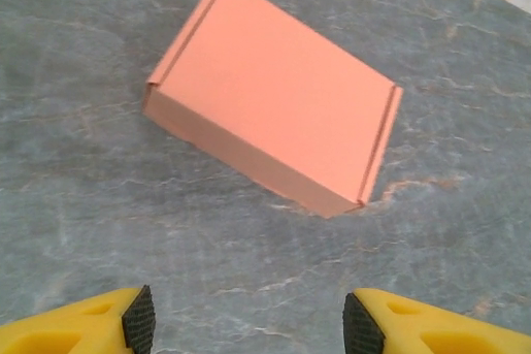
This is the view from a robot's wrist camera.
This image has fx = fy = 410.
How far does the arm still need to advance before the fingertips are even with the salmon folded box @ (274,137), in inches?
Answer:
6.2 inches
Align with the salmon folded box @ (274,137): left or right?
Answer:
right
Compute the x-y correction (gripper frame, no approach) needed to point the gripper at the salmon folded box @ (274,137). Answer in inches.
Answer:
0.6 inches right, 1.0 inches down
